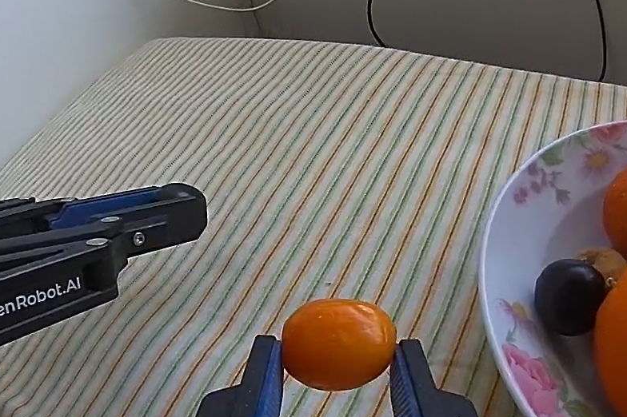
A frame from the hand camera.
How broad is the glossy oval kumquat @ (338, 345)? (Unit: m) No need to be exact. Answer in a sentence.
My estimate is 0.03 m.
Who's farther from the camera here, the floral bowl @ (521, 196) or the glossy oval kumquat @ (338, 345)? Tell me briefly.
the floral bowl
